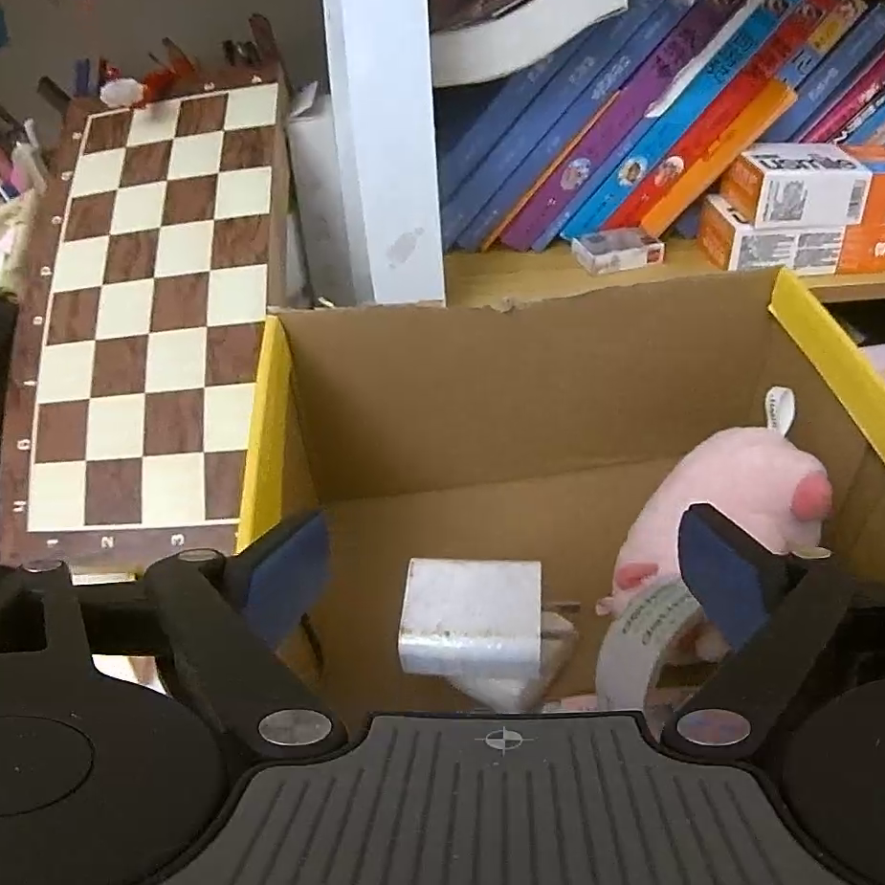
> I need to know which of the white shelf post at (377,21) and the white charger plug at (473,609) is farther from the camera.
the white shelf post
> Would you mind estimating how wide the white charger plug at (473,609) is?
49 millimetres
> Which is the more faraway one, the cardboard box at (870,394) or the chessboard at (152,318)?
the chessboard
